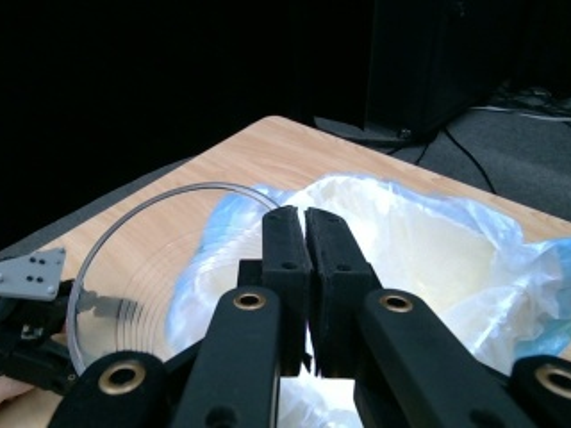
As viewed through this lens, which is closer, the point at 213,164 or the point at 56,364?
the point at 56,364

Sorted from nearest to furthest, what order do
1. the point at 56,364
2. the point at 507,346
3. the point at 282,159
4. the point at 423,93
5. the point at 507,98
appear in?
the point at 507,346 → the point at 56,364 → the point at 282,159 → the point at 423,93 → the point at 507,98

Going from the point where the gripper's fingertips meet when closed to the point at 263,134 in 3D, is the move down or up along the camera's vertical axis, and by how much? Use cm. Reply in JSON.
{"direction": "up", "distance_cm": 14.3}

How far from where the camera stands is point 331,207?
1.044ft

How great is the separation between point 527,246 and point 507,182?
1451mm

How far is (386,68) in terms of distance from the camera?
1609 millimetres

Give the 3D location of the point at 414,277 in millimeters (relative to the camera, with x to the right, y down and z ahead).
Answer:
(101, 50, 310)

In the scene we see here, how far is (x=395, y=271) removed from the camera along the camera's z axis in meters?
0.311

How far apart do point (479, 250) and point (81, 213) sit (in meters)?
1.040

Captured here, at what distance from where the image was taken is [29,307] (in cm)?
30.0

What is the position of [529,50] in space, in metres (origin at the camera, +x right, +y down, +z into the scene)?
(1.118, -0.752, 1.827)

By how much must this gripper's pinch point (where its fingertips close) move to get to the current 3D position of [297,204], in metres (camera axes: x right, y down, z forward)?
(0.005, -0.014, 0.184)

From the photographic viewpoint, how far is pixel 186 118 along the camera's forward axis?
1.189 metres

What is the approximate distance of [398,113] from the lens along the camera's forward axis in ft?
5.529

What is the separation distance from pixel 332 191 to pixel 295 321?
241 millimetres

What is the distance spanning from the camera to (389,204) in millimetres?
287

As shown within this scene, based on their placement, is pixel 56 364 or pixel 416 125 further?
pixel 416 125

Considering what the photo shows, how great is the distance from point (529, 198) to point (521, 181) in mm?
105

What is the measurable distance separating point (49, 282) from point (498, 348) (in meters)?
0.307

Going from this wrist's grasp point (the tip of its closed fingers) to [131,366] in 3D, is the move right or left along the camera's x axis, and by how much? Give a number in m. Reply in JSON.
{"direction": "left", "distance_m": 0.026}

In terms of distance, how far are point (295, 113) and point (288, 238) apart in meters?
1.504

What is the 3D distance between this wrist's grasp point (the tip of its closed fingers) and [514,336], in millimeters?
171

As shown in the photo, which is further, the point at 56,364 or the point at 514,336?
the point at 56,364

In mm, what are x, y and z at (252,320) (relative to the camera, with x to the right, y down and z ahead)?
(-6, 18, 65)

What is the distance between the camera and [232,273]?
26.7cm

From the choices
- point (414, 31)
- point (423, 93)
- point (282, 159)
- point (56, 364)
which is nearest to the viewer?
point (56, 364)

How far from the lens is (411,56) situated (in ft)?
4.950
